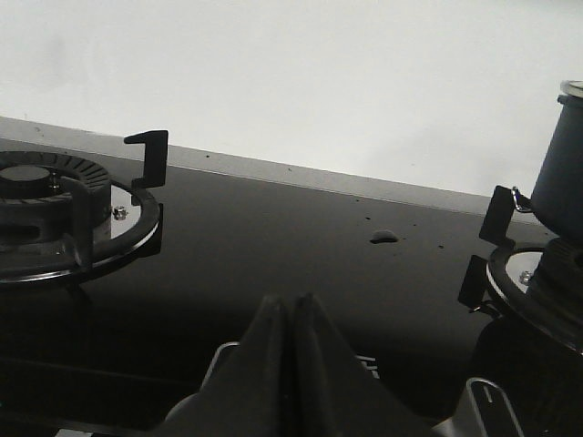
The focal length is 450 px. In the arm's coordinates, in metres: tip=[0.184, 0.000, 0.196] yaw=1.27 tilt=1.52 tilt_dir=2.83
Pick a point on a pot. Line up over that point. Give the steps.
Pot: pixel (560, 172)
Going straight down, the gripper lands: below the picture
Error right in the picture ~ 0.179 m
Error up in the picture ~ 0.182 m
Picture right, in the arm's axes = (cos(yaw), sin(yaw)) = (cos(1.27), sin(1.27)) = (0.296, 0.955)
Picture up, in the arm's axes = (-sin(yaw), cos(yaw)) = (-0.955, 0.296)
Move = error right * picture right + error up * picture up = 0.179 * (0.296, 0.955) + 0.182 * (-0.955, 0.296) = (-0.121, 0.225) m
Goal = tip + move = (0.184, 0.000) + (-0.121, 0.225) = (0.063, 0.225) m
Distance to move = sqrt((-0.121)**2 + 0.225**2) = 0.255 m
Lined up before moving (within 0.02 m)? 0.255 >= 0.02, so no
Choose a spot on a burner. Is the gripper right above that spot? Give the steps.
Burner: pixel (46, 182)
Going straight down, the gripper lands: below the picture
Error right in the picture ~ -0.160 m
Error up in the picture ~ 0.205 m
Picture right, in the arm's axes = (cos(yaw), sin(yaw)) = (cos(1.27), sin(1.27)) = (0.296, 0.955)
Picture up, in the arm's axes = (-sin(yaw), cos(yaw)) = (-0.955, 0.296)
Move = error right * picture right + error up * picture up = -0.160 * (0.296, 0.955) + 0.205 * (-0.955, 0.296) = (-0.243, -0.092) m
Goal = tip + move = (0.184, 0.000) + (-0.243, -0.092) = (-0.059, -0.092) m
Distance to move = sqrt((-0.243)**2 + (-0.092)**2) = 0.260 m
Lined up (within 0.02 m)? 0.260 >= 0.02, so no
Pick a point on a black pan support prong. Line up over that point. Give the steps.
Black pan support prong: pixel (149, 159)
Going straight down, the gripper lands: below the picture
Error right in the picture ~ -0.109 m
Error up in the picture ~ 0.274 m
Picture right, in the arm's axes = (cos(yaw), sin(yaw)) = (cos(1.27), sin(1.27)) = (0.296, 0.955)
Picture up, in the arm's axes = (-sin(yaw), cos(yaw)) = (-0.955, 0.296)
Move = error right * picture right + error up * picture up = -0.109 * (0.296, 0.955) + 0.274 * (-0.955, 0.296) = (-0.294, -0.023) m
Goal = tip + move = (0.184, 0.000) + (-0.294, -0.023) = (-0.110, -0.023) m
Distance to move = sqrt((-0.294)**2 + (-0.023)**2) = 0.295 m
Lined up before moving (within 0.02 m)? 0.295 >= 0.02, so no
